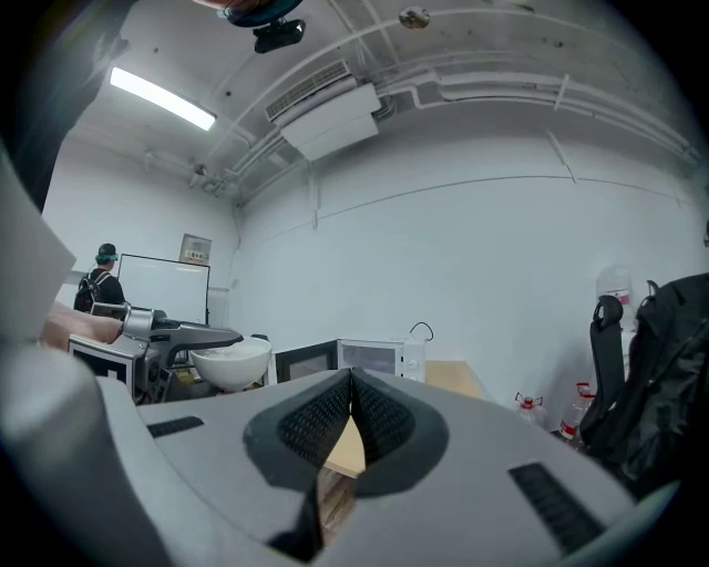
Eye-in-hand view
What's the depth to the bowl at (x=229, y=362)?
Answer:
The depth is 0.4 ft.
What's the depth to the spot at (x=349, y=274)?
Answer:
The depth is 4.8 ft.
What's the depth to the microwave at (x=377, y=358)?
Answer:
The depth is 2.4 ft.
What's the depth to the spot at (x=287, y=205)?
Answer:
The depth is 6.6 ft.
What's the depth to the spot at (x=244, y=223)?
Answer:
The depth is 8.2 ft.
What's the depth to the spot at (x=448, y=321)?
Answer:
The depth is 3.5 ft.
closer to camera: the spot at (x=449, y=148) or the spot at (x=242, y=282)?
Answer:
The spot at (x=449, y=148), by the look of it.
